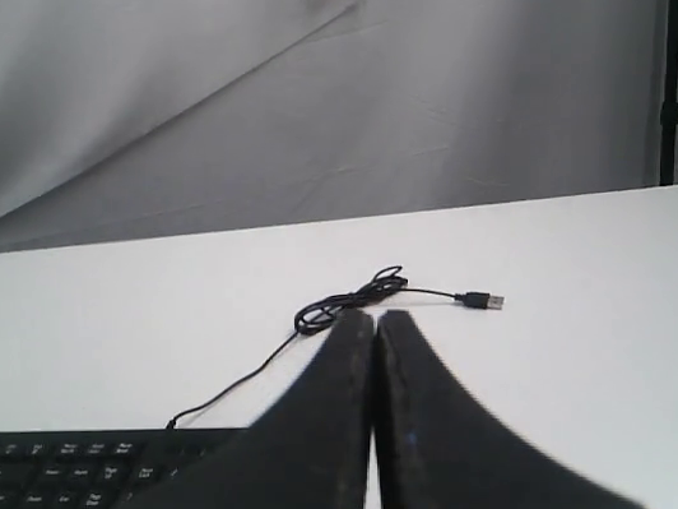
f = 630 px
1. I'd like to know which is nearer the camera: the spot at pixel column 663, row 489 or the spot at pixel column 509, row 98.
the spot at pixel column 663, row 489
2. Give the 3D distance separating the spot at pixel column 250, row 486 and the spot at pixel column 509, row 98. A rough figure will do.
43 in
3. In terms of distance from the camera, by what margin does the spot at pixel column 600, row 163 exceed the spot at pixel column 250, row 486? A rough figure will do.
41 in
4. Depth of the spot at pixel column 8, row 114 from the viewer? A rough figure will do.
45 in
